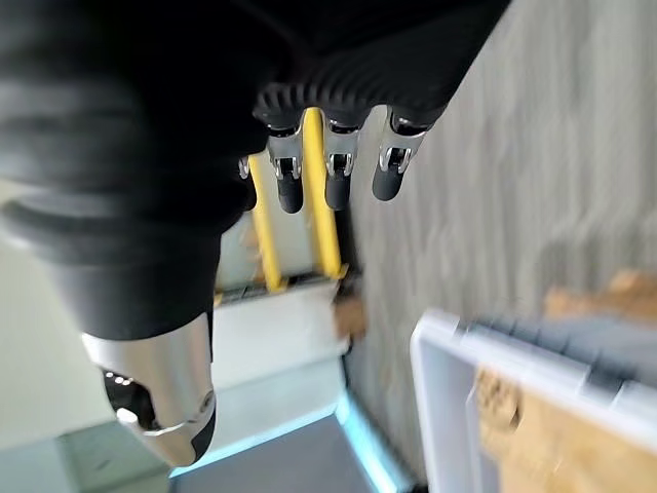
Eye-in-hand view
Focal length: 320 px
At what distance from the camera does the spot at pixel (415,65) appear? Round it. ~7 cm
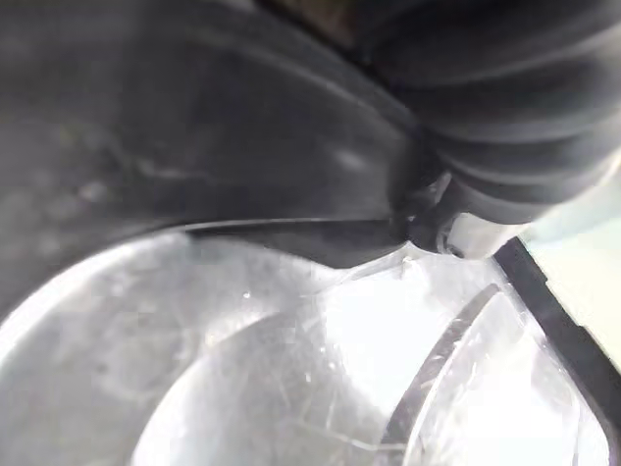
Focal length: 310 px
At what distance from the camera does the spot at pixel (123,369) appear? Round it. ~8 cm
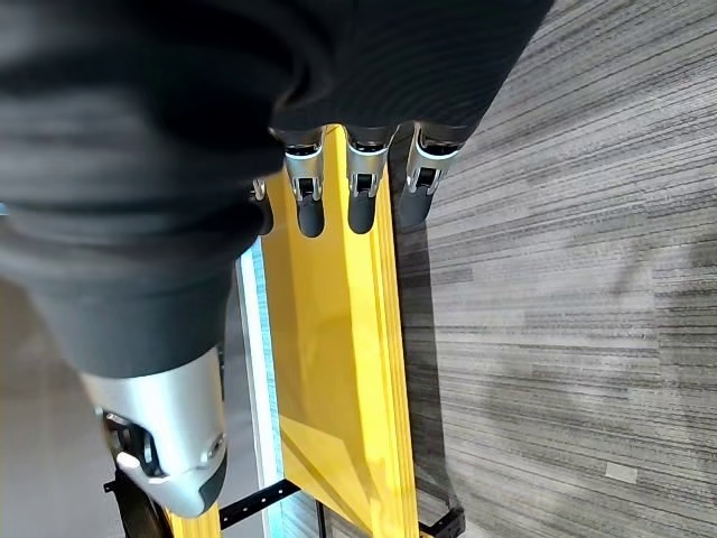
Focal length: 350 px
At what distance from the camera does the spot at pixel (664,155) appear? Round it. ~43 cm
